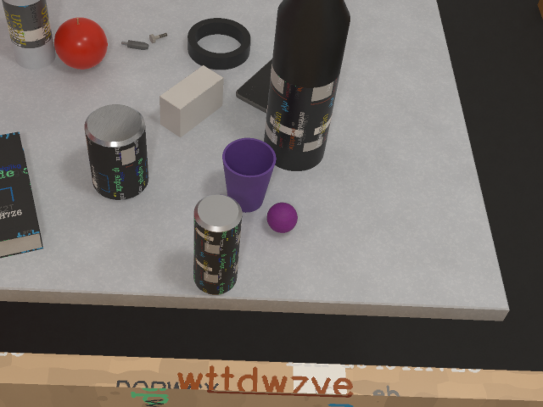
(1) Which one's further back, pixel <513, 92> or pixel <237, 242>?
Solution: pixel <513, 92>
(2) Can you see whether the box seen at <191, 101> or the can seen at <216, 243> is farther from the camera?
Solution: the box
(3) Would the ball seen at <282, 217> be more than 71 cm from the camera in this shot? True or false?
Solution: true
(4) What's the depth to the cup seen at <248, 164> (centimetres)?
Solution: 100.1 cm
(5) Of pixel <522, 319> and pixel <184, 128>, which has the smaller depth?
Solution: pixel <184, 128>
